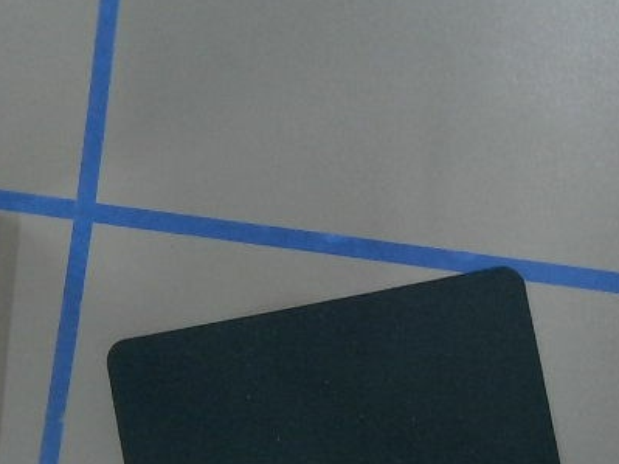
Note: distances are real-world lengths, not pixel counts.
- What's the as-the-crow-flies distance from the point at <543, 87> to the point at <309, 255>? No need to be exact.
- 14 centimeters
- What's the distance between the point at <41, 244> and the point at <261, 382>? No need to be exact.
- 13 centimeters
- Looking at this photo, what's the depth of the point at <261, 382>? No need to be exact.
- 35 centimeters
- what depth is the point at <309, 255> at
No need to be exact.
- 35 centimeters
- How far from the camera would you say the point at <163, 210> is? No need to be exact.
- 37 centimeters
